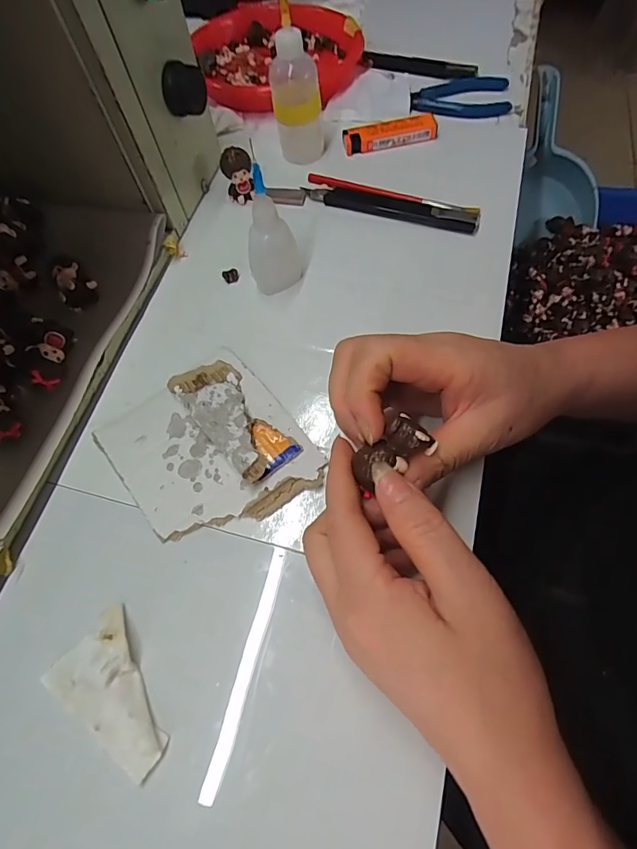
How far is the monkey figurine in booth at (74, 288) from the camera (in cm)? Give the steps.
Opposite edges: (53, 262), (93, 305)
True size: about 4.1 cm
Size in pixels = sqrt((93 - 53)^2 + (305 - 262)^2) = 59 px
Focal length: about 450 px
Depth = focal length * true size / size in pixels = 450 * 4.1 / 59 = 31.3 cm
